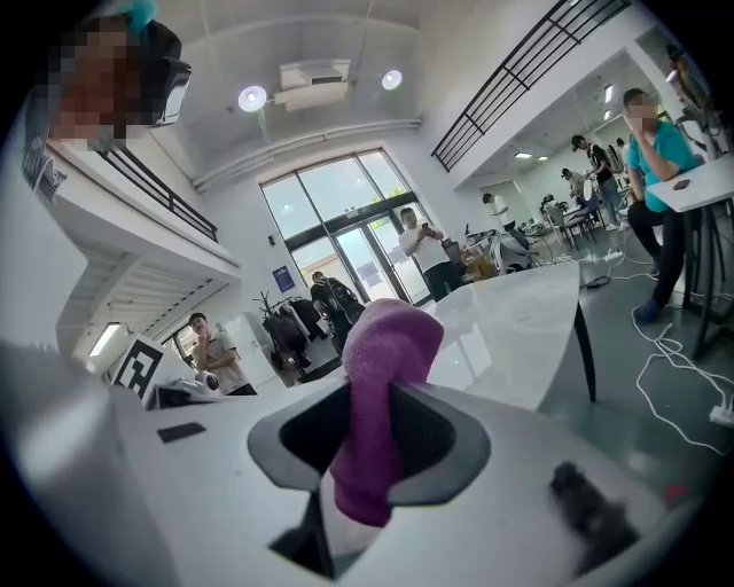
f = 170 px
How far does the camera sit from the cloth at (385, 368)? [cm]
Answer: About 10cm
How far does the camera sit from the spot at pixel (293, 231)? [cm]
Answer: About 351cm
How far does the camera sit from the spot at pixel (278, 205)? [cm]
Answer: About 349cm
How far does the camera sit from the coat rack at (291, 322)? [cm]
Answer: About 246cm
